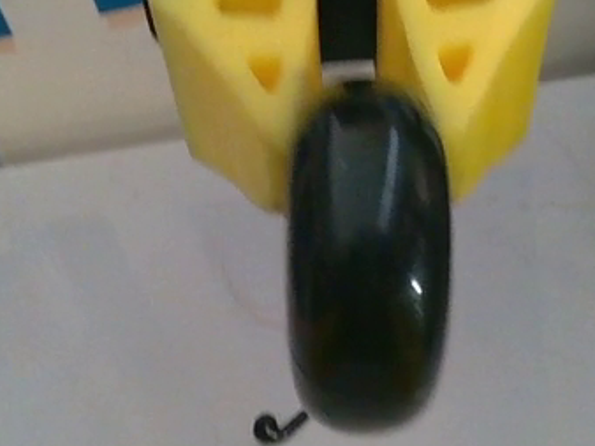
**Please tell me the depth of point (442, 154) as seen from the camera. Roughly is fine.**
About 89mm.

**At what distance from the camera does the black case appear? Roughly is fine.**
About 81mm.

